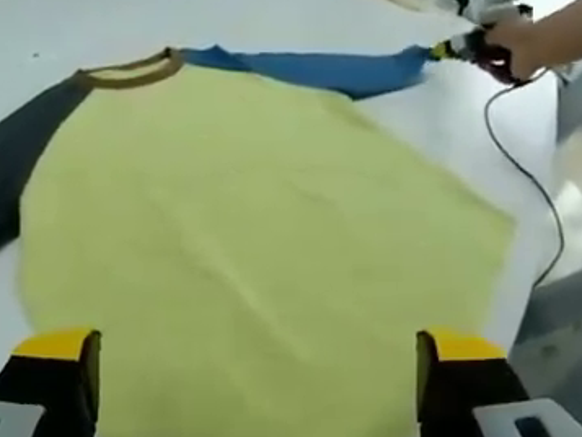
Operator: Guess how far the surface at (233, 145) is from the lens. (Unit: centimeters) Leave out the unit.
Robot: 28.6
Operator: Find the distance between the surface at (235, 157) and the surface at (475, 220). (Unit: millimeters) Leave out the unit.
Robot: 229
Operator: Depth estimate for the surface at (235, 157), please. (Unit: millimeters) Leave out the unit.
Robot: 277
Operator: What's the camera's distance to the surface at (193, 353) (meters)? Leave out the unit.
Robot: 0.168
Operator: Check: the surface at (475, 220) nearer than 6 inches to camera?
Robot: no
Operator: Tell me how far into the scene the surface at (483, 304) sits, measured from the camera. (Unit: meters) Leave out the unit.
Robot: 0.233
